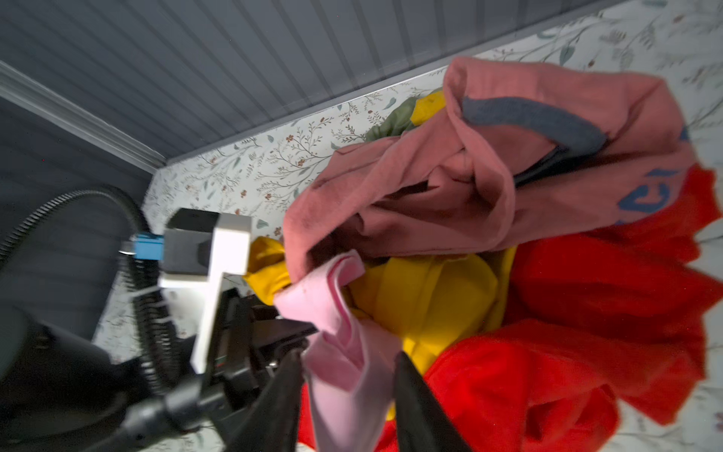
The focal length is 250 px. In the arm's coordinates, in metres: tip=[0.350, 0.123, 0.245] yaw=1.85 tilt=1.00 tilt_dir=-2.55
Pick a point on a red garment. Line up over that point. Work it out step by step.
Red garment: pixel (576, 305)
Going straight down, the gripper lands at: (436, 357)
Gap right in the picture ≈ 0.111 m
Gap up in the picture ≈ 0.031 m
Picture right, in the arm's axes = (cos(yaw), sin(yaw)) = (cos(1.85), sin(1.85)) = (-0.276, 0.961)
Picture up, in the arm's axes = (-sin(yaw), cos(yaw)) = (-0.961, -0.276)
Move = gap right · picture right + gap up · picture up = 0.111 · (-0.276, 0.961) + 0.031 · (-0.961, -0.276) = (-0.060, 0.098) m
Goal = tip + move = (0.350, 0.123) + (-0.060, 0.098) = (0.290, 0.221) m
Length of the move = √((-0.060)² + 0.098²) = 0.115 m
Lined up before the move (within 0.02 m)? 0.115 ≥ 0.02, so no
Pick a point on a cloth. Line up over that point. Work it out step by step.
Cloth: pixel (563, 113)
Going straight down, the gripper lands at: (436, 357)
Gap right in the picture ≈ 0.108 m
Gap up in the picture ≈ 0.109 m
Picture right, in the arm's axes = (cos(yaw), sin(yaw)) = (cos(1.85), sin(1.85)) = (-0.276, 0.961)
Picture up, in the arm's axes = (-sin(yaw), cos(yaw)) = (-0.961, -0.276)
Move = gap right · picture right + gap up · picture up = 0.108 · (-0.276, 0.961) + 0.109 · (-0.961, -0.276) = (-0.135, 0.074) m
Goal = tip + move = (0.350, 0.123) + (-0.135, 0.074) = (0.215, 0.197) m
Length of the move = √((-0.135)² + 0.074²) = 0.154 m
Lined up before the move (within 0.02 m)? 0.154 ≥ 0.02, so no
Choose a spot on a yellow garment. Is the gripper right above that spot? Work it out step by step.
Yellow garment: pixel (430, 104)
Going straight down, the gripper lands at: (436, 357)
Gap right in the picture ≈ 0.045 m, ignoring height (the point only appears left of the landing spot because of the viewpoint)
Gap up in the picture ≈ 0.273 m
Picture right, in the arm's axes = (cos(yaw), sin(yaw)) = (cos(1.85), sin(1.85)) = (-0.276, 0.961)
Picture up, in the arm's axes = (-sin(yaw), cos(yaw)) = (-0.961, -0.276)
Move = gap right · picture right + gap up · picture up = 0.045 · (-0.276, 0.961) + 0.273 · (-0.961, -0.276) = (-0.275, -0.032) m
Goal = tip + move = (0.350, 0.123) + (-0.275, -0.032) = (0.075, 0.091) m
Length of the move = √((-0.275)² + (-0.032)²) = 0.277 m
Lined up (within 0.02 m)? 0.277 ≥ 0.02, so no
